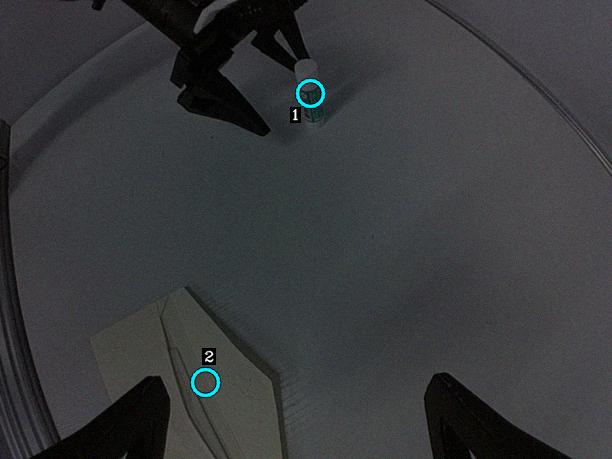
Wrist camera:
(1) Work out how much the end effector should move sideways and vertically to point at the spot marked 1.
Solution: 1.3 cm to the right / 7.5 cm up
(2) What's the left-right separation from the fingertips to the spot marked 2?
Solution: 7.9 cm to the left
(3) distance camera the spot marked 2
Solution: 25.9 cm
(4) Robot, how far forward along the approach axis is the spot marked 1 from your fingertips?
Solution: 24.3 cm
